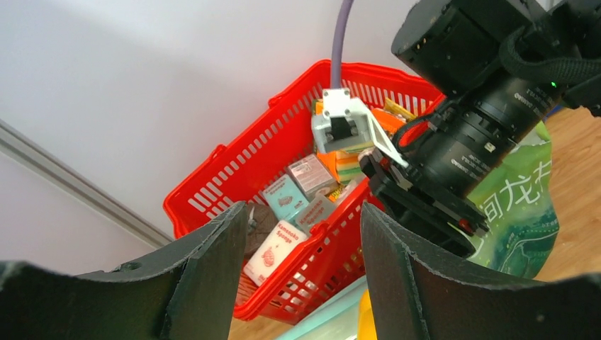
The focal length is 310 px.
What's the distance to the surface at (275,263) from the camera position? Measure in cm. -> 50.0 cm.
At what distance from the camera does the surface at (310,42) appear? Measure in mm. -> 634 mm.
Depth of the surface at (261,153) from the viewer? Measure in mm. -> 651 mm.
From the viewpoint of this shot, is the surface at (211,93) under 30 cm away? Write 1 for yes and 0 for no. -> 0
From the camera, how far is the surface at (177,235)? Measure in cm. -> 48.5 cm.
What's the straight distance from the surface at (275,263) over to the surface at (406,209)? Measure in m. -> 0.322 m.
